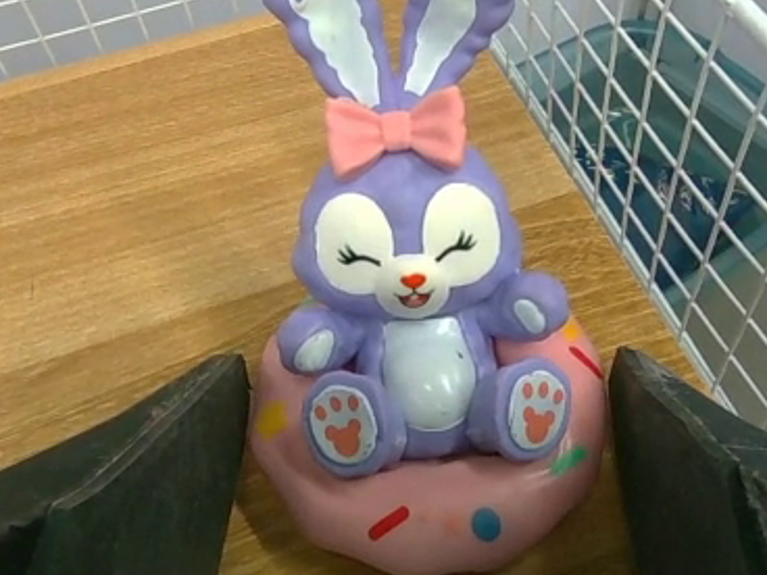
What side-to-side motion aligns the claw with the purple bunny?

3 mm left

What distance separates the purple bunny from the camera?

122 mm

